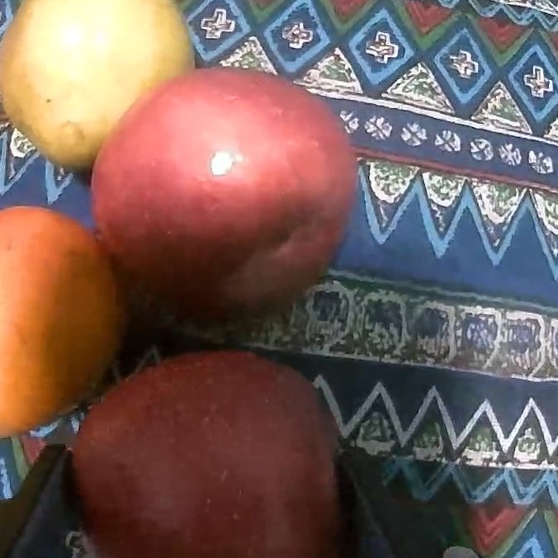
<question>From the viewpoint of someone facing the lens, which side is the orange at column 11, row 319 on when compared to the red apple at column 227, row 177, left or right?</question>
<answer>Right</answer>
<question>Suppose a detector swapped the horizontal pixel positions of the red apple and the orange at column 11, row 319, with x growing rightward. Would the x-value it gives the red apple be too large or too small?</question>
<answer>Too small</answer>
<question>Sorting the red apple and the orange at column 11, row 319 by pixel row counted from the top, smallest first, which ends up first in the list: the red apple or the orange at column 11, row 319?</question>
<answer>The red apple</answer>
